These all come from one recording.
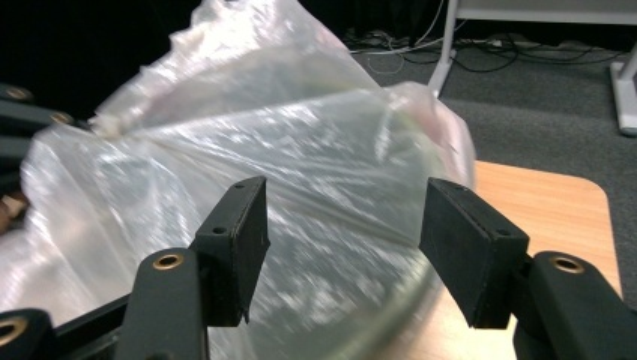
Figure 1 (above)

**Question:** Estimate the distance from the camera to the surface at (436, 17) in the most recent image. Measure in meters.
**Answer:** 1.71m

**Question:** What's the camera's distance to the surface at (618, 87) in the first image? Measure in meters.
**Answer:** 1.35m

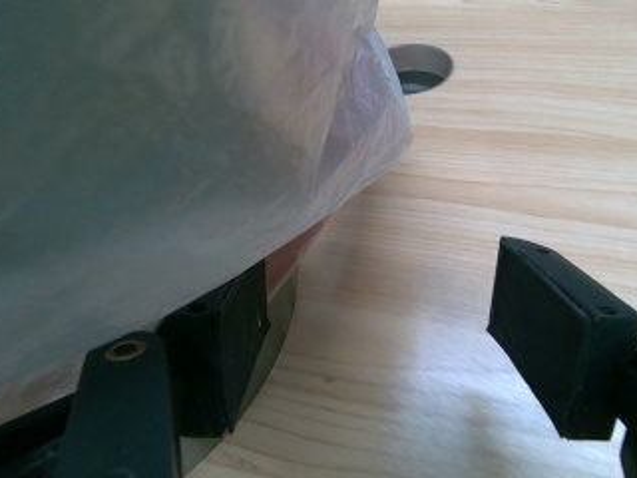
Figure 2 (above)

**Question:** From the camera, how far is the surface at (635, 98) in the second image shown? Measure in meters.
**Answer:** 0.19m

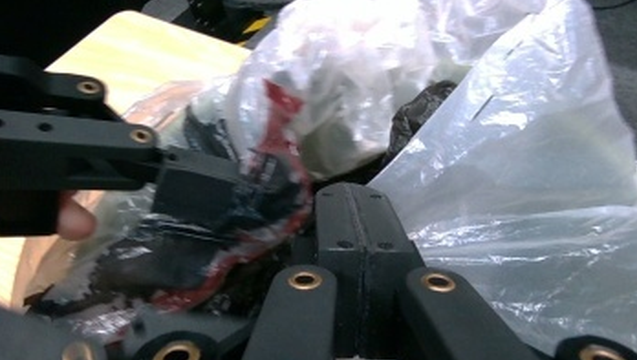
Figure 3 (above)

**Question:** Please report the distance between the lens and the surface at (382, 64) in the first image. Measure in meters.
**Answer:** 1.82m

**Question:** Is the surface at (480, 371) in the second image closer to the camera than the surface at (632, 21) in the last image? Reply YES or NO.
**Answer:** YES

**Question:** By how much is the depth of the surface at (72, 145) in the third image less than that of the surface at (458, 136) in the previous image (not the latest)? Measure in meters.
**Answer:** 0.11m

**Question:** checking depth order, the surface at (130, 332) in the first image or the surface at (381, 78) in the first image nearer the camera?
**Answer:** The surface at (130, 332) in the first image

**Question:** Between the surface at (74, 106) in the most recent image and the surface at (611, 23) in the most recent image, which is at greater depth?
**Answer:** The surface at (611, 23) in the most recent image

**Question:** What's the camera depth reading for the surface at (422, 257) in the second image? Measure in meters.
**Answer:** 0.16m

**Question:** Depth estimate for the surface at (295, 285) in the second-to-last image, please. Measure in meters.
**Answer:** 0.16m

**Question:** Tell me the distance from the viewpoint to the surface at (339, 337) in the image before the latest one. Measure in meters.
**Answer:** 0.15m

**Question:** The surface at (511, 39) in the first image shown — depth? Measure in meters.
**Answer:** 1.76m

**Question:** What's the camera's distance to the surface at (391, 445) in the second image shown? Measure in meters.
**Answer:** 0.12m

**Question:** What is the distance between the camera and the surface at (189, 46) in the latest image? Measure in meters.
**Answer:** 0.52m

